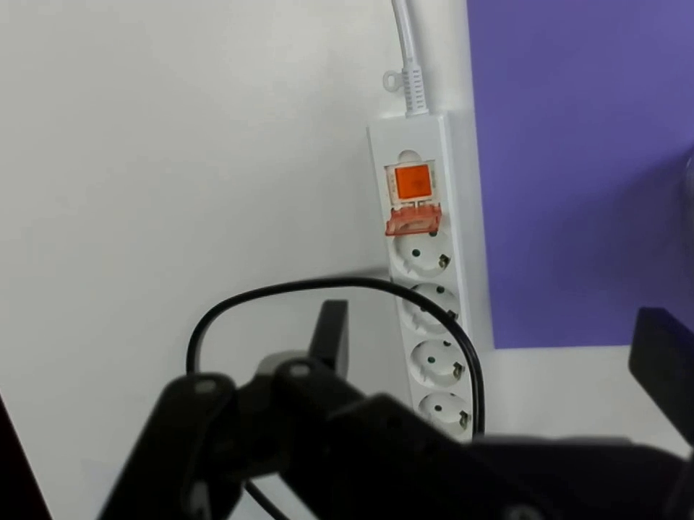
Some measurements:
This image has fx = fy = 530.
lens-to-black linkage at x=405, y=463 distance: 8.1 centimeters
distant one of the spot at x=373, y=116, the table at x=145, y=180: the table at x=145, y=180
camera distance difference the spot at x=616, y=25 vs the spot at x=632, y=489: 22.8 centimeters
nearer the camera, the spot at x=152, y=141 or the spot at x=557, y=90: the spot at x=557, y=90
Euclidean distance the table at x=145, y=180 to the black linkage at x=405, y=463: 39.9 centimeters
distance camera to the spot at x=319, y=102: 37.4 centimeters
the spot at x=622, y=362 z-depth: 37.7 centimeters
